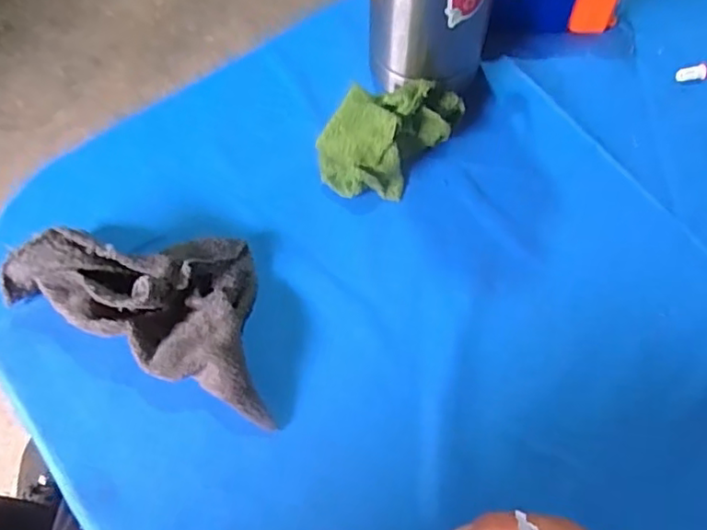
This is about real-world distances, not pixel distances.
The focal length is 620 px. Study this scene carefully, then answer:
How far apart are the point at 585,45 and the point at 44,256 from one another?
39.4cm

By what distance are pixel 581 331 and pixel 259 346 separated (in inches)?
7.24

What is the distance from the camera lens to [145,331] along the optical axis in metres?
0.334

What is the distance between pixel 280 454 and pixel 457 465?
9.3 centimetres

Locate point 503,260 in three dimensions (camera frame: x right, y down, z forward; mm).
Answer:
(90, -2, 369)

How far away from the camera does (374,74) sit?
0.445 meters

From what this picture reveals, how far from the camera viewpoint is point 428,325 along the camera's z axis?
35.4 centimetres

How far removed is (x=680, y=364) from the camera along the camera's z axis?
339 mm

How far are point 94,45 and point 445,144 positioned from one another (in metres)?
1.170

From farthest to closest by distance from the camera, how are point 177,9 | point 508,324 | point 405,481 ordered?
point 177,9, point 508,324, point 405,481

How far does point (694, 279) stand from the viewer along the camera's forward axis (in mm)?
363

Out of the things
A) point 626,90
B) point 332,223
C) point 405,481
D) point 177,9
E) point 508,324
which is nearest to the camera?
point 405,481

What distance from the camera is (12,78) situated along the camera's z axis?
1.283 metres

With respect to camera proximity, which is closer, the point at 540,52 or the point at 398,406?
the point at 398,406

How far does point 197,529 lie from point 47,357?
13.0cm

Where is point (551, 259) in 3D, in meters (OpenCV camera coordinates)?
(0.120, -0.004, 0.369)

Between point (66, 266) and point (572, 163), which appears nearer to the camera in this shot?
point (66, 266)

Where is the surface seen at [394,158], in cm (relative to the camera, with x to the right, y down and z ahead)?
(2.6, -6.7, 38.8)

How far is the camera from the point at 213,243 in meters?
0.361

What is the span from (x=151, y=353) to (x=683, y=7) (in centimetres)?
46.4

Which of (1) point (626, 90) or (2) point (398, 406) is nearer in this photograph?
(2) point (398, 406)

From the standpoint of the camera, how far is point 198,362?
1.070ft

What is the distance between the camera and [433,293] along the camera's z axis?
1.187 feet
